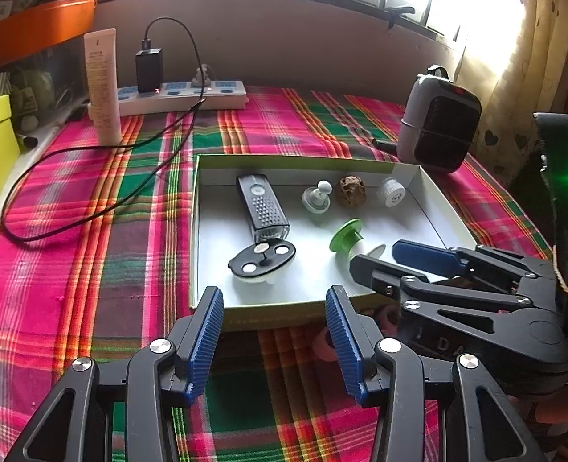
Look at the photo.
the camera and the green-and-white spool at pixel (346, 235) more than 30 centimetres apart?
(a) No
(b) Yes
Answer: a
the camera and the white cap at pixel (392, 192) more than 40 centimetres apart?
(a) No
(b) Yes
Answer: a
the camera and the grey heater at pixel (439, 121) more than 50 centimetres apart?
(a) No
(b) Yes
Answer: a
